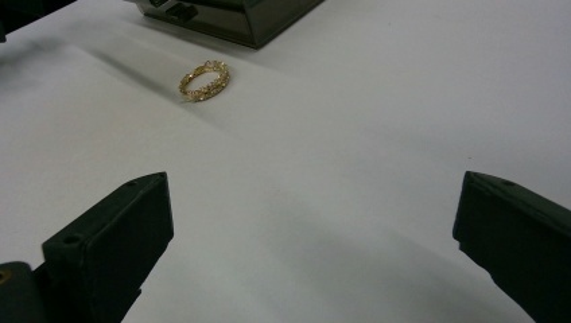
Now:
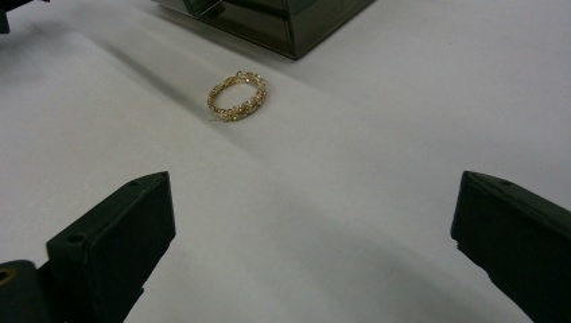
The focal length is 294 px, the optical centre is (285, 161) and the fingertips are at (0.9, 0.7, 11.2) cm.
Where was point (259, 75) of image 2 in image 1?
[223, 62]
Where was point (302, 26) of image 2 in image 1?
[260, 19]
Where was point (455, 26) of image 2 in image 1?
[397, 10]
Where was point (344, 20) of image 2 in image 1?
[299, 15]
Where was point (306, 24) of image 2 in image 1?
[264, 18]
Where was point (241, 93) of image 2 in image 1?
[208, 78]
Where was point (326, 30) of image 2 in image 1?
[283, 22]
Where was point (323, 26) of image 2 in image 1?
[281, 19]
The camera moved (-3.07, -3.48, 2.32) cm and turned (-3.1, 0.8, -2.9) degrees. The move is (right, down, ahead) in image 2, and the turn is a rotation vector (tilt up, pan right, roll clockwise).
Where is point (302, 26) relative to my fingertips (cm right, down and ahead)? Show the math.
In image 1: (260, 19)
Lens distortion: small
With the camera's turn undone = (260, 19) rotated by (3.1, -0.8, 2.9) degrees = (263, -3)
Shift in x = 263 - 302 = -39 px
Pixels from centre = 263 - 285 = -22 px
Depth = (focal length * move right - pixels from centre * move ahead) / shift = (294 * (-3.07) - (-22) * 2.32) / (-39) = (-902.58 - (-51.04)) / (-39) = -851.54 / (-39) = 21.8 cm
Right of the camera = (x - centre x) * depth / focal length = (302 - 285) * 21.8 / 294 = 1.3 cm
Down from the camera = (y - centre y) * depth / focal length = (26 - 161) * 21.8 / 294 = -10.0 cm
From the fingertips = (right, down, depth) - fingertips = (1.3, -10.0, 21.8) - (0.9, 0.7, 11.2) = (0.4, -10.7, 10.6) cm
Between the fingers? no
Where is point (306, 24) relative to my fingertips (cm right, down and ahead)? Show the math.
In image 1: (264, 18)
Lens distortion: small
With the camera's turn undone = (264, 18) rotated by (3.1, -0.8, 2.9) degrees = (267, -3)
Shift in x = 267 - 306 = -39 px
Pixels from centre = 267 - 285 = -18 px
Depth = (focal length * move right - pixels from centre * move ahead) / shift = (294 * (-3.07) - (-18) * 2.32) / (-39) = (-902.58 - (-41.76)) / (-39) = -860.82 / (-39) = 22.1 cm
Right of the camera = (x - centre x) * depth / focal length = (306 - 285) * 22.1 / 294 = 1.6 cm
Down from the camera = (y - centre y) * depth / focal length = (24 - 161) * 22.1 / 294 = -10.3 cm
From the fingertips = (right, down, depth) - fingertips = (1.6, -10.3, 22.1) - (0.9, 0.7, 11.2) = (0.7, -11.0, 10.9) cm
Between the fingers? no
